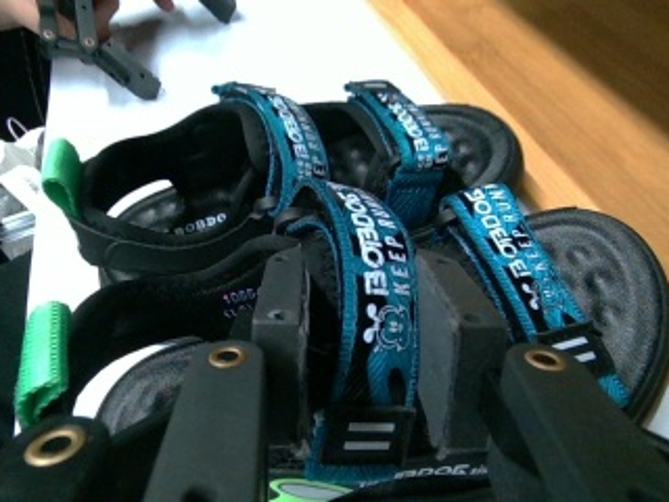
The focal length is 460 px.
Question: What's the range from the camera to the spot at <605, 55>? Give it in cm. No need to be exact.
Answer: 25

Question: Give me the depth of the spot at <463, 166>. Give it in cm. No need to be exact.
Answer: 19

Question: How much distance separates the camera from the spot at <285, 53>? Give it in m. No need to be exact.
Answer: 0.32

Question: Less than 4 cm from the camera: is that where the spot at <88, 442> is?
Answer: no

